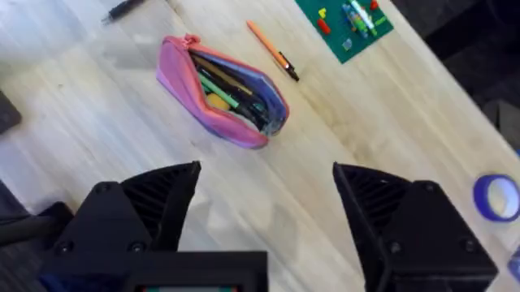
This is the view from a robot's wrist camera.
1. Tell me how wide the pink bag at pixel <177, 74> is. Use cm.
10.6 cm
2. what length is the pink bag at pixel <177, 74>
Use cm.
21.7 cm
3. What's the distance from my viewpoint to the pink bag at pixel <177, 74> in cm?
44.5 cm
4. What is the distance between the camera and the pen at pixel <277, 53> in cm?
54.7 cm
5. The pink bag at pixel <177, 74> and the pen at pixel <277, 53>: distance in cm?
19.5 cm
